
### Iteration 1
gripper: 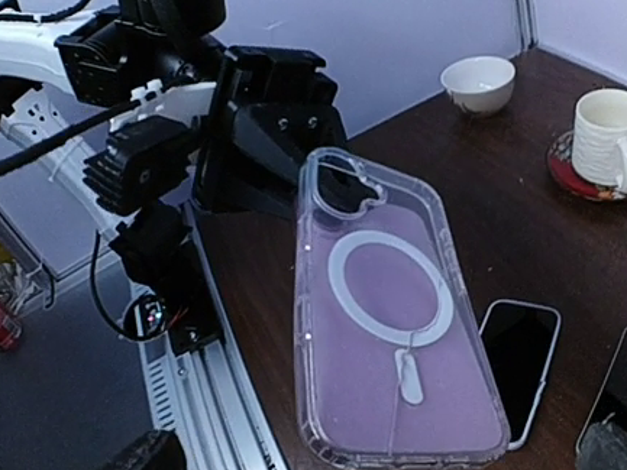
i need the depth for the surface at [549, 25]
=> 794 mm, roughly.
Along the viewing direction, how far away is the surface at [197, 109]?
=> That's 254 mm.

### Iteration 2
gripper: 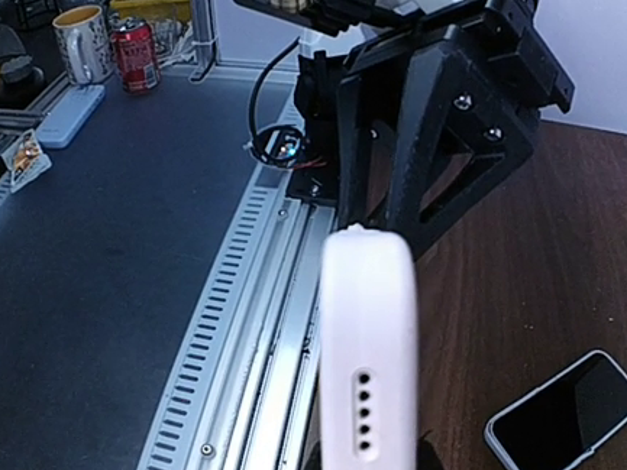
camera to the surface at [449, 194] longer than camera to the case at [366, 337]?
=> yep
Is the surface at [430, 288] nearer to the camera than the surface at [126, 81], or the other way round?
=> Pretty sure it's the surface at [430, 288].
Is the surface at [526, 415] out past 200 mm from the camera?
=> yep
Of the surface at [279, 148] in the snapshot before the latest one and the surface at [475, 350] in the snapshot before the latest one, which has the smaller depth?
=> I'd say the surface at [475, 350] in the snapshot before the latest one.
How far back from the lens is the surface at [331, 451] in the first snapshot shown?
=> 135 mm, roughly.
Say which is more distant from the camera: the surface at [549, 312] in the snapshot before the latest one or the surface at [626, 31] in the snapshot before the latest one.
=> The farther one is the surface at [626, 31] in the snapshot before the latest one.
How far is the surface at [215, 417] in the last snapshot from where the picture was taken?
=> It's 392 mm away.
